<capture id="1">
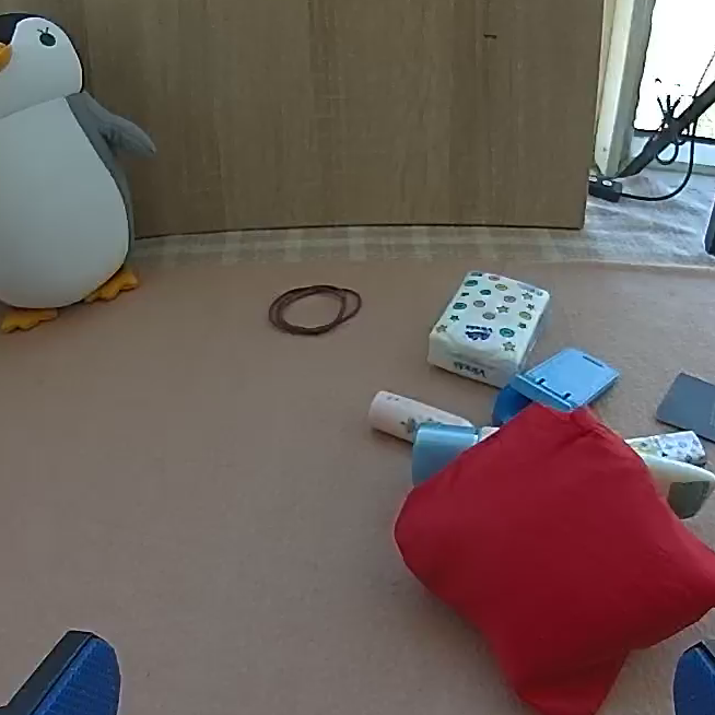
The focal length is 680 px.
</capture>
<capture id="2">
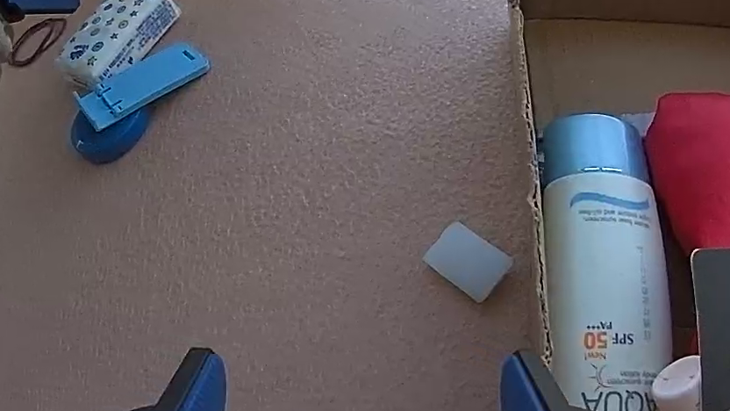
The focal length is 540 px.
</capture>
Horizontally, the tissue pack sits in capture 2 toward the left.
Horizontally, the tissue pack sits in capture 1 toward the right.
